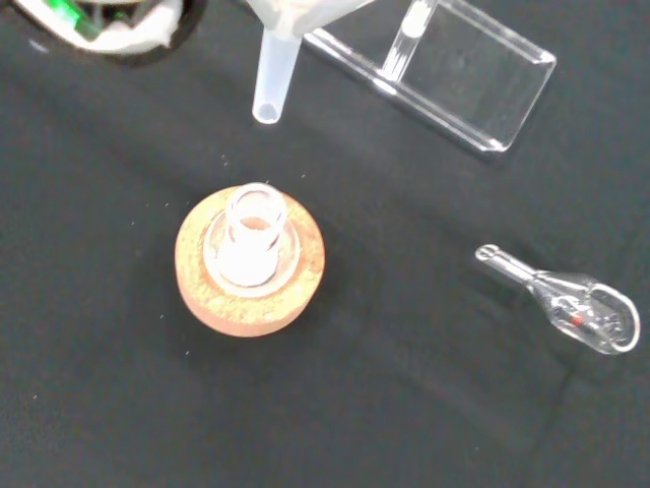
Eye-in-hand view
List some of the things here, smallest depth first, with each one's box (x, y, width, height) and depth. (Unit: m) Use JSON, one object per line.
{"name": "round cork stand", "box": [175, 187, 150, 151], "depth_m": 0.317}
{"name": "clear glass flask", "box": [475, 244, 165, 111], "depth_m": 0.378}
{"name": "clear plastic tray", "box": [305, 0, 252, 152], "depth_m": 0.441}

